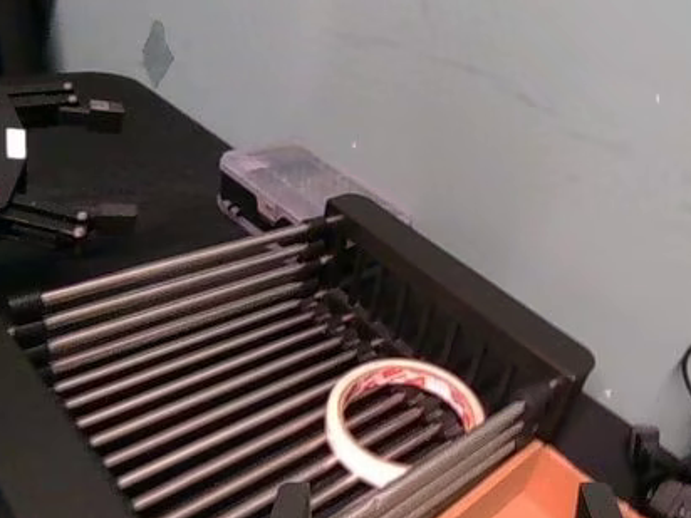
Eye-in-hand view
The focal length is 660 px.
- What's the distance from my viewpoint to the spot at x=534, y=324 in centimetres? Leave out the unit.
= 37.0
- Not the pixel distance, the real one: how far is the spot at x=534, y=324 from the spot at x=156, y=14 in centimetres? Leave out the unit.
= 63.8
- Depth of the spot at x=265, y=188 from the viewer in centimetres? Leave out the unit.
= 56.1
- Not the pixel distance, the real one: how far is the spot at x=265, y=188 from the spot at x=136, y=133 in centimetres? Leave out the unit.
= 24.6
